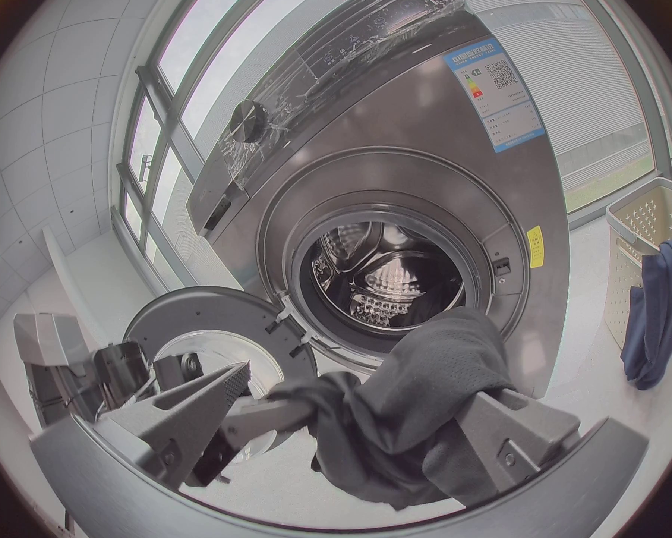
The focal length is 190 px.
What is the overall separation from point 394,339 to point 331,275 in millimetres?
336

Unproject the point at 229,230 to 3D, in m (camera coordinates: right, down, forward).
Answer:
(-0.207, -0.075, 0.343)

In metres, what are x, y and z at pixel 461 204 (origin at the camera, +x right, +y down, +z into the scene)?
(0.141, -0.072, 0.188)

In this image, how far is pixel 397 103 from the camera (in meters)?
0.150

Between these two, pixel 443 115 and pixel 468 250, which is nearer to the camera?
pixel 443 115

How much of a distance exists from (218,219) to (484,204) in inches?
16.81

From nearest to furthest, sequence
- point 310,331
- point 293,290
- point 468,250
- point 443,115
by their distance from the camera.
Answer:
1. point 443,115
2. point 468,250
3. point 293,290
4. point 310,331

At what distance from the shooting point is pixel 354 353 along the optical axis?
16.41 inches

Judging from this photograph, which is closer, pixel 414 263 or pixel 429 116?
pixel 429 116

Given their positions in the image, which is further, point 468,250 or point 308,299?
point 308,299

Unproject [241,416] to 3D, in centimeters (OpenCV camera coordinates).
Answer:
(-6.5, 10.2, 10.5)

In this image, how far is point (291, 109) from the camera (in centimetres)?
18.0

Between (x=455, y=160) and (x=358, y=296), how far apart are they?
55.4 centimetres

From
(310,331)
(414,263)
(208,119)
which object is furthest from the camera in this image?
(208,119)

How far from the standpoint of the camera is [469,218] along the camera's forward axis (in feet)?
0.632

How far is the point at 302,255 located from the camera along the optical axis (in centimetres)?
31.3

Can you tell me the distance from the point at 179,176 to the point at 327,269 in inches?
70.17

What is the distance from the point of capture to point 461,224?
20.1cm

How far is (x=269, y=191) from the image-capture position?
26.3cm

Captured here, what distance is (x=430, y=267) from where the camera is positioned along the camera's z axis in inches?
21.51

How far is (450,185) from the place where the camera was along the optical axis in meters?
0.182

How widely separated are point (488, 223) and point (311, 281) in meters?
0.330

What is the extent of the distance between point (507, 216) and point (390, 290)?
19.16 inches
